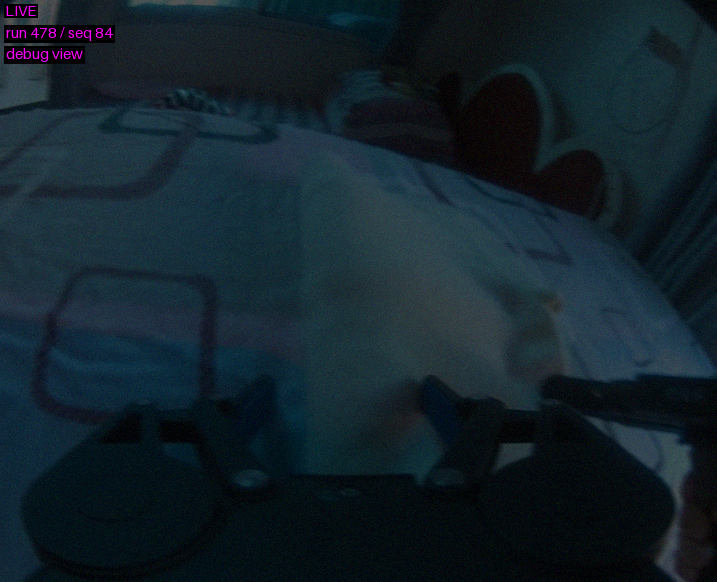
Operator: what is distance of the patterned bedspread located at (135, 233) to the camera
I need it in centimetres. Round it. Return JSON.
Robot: {"result_cm": 21}
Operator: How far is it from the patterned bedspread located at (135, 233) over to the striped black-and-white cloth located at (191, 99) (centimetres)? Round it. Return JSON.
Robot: {"result_cm": 77}
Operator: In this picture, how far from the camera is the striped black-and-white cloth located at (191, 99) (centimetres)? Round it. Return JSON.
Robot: {"result_cm": 71}
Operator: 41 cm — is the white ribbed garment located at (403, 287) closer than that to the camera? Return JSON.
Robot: {"result": true}
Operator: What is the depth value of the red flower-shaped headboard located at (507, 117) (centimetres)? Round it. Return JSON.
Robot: {"result_cm": 119}
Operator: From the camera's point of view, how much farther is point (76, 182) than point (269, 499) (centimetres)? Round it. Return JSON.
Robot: {"result_cm": 16}
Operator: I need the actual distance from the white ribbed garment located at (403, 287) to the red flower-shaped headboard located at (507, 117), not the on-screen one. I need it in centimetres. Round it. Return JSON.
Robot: {"result_cm": 145}
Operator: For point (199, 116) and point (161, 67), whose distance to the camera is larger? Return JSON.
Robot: {"result": "point (161, 67)"}
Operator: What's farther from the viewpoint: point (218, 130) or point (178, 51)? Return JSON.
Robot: {"result": "point (178, 51)"}
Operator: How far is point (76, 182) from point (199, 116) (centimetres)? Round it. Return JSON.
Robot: {"result_cm": 23}
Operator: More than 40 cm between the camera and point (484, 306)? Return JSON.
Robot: {"result": false}
